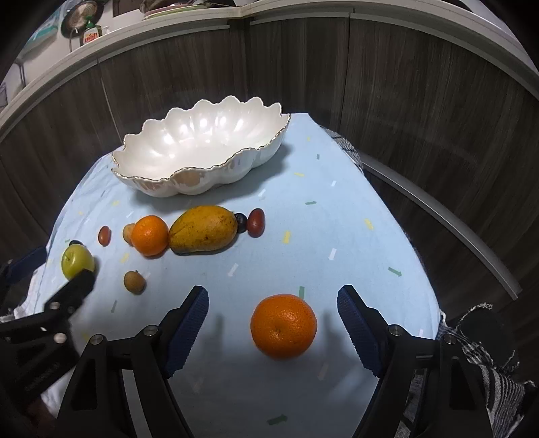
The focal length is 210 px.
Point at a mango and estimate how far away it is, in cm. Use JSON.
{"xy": [204, 227], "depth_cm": 18.8}
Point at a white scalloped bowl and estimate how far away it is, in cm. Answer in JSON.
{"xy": [208, 145], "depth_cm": 35.4}
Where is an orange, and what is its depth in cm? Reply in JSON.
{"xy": [283, 321], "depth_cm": 12.5}
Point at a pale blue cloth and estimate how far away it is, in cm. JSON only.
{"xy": [229, 388], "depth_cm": 12.3}
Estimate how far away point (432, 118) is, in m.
0.241
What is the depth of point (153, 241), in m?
0.190
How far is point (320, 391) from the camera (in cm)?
11.8
